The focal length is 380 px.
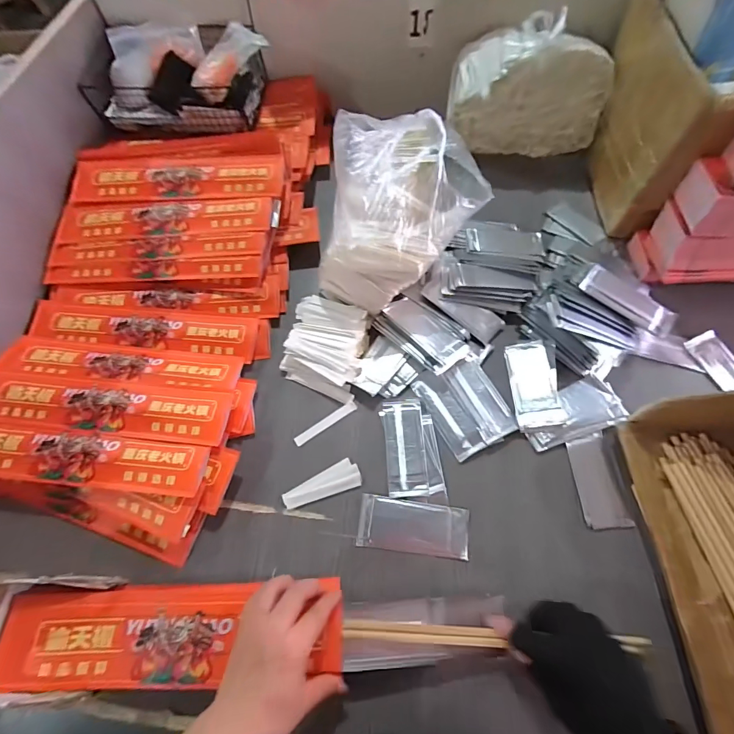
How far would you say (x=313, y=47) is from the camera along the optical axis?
65.3 cm

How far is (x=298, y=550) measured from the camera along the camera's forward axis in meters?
0.432

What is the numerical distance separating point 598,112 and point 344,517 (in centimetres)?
74.5

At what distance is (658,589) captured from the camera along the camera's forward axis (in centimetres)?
40.1

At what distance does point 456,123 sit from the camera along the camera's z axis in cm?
65.6

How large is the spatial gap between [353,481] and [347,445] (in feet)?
0.151

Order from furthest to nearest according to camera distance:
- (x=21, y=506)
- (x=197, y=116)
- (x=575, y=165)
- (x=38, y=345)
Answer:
1. (x=575, y=165)
2. (x=197, y=116)
3. (x=38, y=345)
4. (x=21, y=506)

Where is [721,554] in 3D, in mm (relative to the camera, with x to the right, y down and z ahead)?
(365, 193, 386)

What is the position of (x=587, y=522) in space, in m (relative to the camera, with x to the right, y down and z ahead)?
(0.254, 0.178, 0.431)

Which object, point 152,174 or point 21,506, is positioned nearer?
point 21,506

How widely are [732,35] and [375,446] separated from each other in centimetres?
63.5

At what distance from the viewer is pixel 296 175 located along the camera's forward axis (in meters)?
0.634

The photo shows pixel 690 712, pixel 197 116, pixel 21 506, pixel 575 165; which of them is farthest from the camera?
pixel 575 165

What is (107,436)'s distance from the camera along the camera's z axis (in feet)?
1.508

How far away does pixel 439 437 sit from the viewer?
47.8cm

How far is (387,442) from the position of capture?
1.561ft

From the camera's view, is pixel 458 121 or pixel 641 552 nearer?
pixel 641 552

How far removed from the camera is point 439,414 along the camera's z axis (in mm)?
490

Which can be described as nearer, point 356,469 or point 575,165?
point 356,469

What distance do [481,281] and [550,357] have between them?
143mm

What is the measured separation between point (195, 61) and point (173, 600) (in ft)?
2.602

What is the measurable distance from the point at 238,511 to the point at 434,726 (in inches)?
11.47

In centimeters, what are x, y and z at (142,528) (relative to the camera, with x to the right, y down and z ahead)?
(-25.8, 18.6, 43.2)
